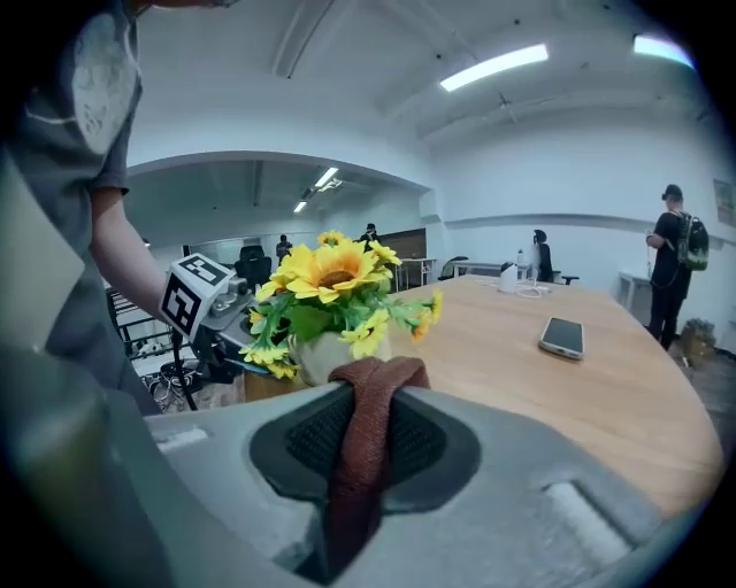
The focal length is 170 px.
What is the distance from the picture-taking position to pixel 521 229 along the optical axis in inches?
82.92

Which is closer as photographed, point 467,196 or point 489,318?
point 489,318

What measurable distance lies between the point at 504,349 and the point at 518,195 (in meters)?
3.09

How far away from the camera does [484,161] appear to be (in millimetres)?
2149

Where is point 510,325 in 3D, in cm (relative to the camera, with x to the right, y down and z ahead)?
(30.7, 7.2, 31.7)

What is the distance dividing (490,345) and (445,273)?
10.053ft

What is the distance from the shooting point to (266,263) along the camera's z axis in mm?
2217

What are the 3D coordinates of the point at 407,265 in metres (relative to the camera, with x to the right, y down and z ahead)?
(0.894, -0.657, 4.073)

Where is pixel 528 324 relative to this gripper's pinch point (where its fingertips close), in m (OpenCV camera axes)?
(0.363, 0.018, 0.201)

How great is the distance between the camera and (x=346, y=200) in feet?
17.12

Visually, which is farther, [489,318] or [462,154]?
[462,154]

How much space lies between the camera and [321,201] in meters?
5.42

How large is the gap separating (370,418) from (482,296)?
1.989 ft

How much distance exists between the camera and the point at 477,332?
0.31m

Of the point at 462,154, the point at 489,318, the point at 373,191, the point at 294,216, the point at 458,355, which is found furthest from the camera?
the point at 294,216

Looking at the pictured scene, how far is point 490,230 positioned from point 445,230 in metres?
0.88

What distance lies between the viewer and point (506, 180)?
2.00m

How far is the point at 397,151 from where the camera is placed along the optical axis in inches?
91.33

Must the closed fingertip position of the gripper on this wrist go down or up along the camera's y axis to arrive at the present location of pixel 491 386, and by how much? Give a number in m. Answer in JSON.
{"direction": "down", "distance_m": 0.063}

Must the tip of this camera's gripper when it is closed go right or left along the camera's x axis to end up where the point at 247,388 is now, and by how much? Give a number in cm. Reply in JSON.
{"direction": "left", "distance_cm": 16.8}

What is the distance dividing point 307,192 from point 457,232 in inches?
156.25

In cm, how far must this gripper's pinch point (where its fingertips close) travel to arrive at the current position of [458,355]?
21.0

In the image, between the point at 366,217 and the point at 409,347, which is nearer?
the point at 409,347

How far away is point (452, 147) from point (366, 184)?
243.7 cm

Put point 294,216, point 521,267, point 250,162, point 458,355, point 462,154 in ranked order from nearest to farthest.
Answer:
point 458,355 < point 521,267 < point 462,154 < point 250,162 < point 294,216

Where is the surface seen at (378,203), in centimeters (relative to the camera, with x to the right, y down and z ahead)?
(23.0, -244.6, 441.2)

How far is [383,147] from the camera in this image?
2.17 m
